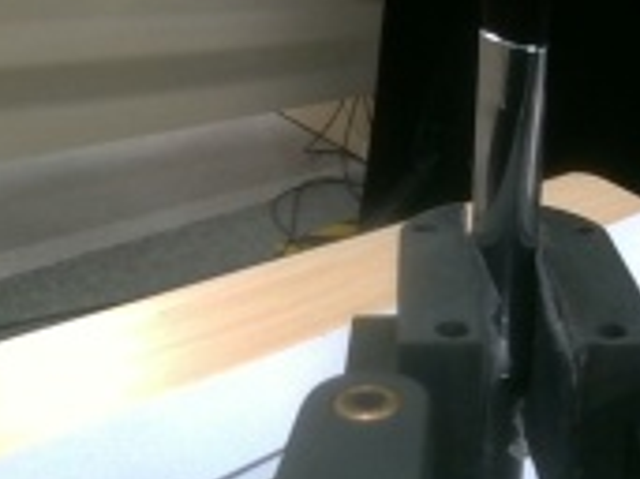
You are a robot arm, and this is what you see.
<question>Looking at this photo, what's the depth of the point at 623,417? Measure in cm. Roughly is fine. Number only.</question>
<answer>7</answer>
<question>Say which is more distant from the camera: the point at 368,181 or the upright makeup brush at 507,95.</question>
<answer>point at 368,181</answer>
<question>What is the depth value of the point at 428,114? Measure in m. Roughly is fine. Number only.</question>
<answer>1.59</answer>
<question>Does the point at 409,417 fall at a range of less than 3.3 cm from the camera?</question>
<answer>no</answer>
